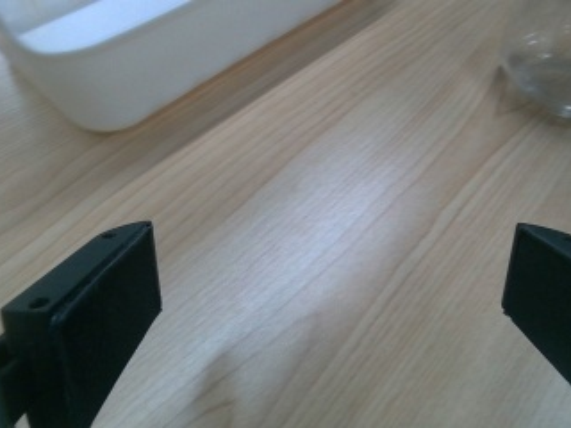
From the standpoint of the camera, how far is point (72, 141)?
0.19 meters

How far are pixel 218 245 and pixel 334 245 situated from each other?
46mm

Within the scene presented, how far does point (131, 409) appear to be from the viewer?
0.12 meters

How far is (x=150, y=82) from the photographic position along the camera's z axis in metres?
0.17

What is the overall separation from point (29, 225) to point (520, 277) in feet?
0.58

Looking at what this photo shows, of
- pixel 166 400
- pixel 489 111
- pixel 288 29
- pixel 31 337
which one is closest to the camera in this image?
pixel 31 337

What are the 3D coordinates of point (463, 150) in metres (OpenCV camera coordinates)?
(0.084, -0.030, 0.179)

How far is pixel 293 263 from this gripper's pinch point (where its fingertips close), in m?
0.04

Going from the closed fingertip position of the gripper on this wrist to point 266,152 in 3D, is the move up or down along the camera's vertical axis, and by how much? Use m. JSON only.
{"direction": "up", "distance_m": 0.036}

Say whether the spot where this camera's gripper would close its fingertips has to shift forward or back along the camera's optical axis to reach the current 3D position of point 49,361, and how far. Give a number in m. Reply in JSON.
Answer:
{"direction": "back", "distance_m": 0.053}

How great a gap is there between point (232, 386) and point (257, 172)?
0.294ft

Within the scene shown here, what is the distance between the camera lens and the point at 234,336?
0.14m

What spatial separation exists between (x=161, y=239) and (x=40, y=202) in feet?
0.19

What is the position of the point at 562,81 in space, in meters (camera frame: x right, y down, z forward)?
(0.150, -0.072, 0.203)

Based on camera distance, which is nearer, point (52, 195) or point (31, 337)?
point (31, 337)

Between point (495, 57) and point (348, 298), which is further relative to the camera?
point (495, 57)

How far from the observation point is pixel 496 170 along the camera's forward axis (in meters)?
0.17

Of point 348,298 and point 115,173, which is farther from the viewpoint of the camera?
point 115,173

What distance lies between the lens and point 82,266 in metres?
0.07

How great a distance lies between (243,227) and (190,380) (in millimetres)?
60

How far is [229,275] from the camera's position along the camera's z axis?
0.15m

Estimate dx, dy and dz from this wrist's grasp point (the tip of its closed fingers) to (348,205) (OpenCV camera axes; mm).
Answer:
(14, -11, 51)

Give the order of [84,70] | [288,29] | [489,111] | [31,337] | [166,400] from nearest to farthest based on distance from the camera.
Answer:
[31,337] → [166,400] → [84,70] → [489,111] → [288,29]

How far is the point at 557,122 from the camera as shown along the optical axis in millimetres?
188

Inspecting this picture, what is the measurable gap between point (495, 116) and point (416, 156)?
5.2 cm

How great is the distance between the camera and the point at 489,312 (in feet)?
0.45

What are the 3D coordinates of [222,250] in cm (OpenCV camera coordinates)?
(-2.5, 1.4, 15.4)
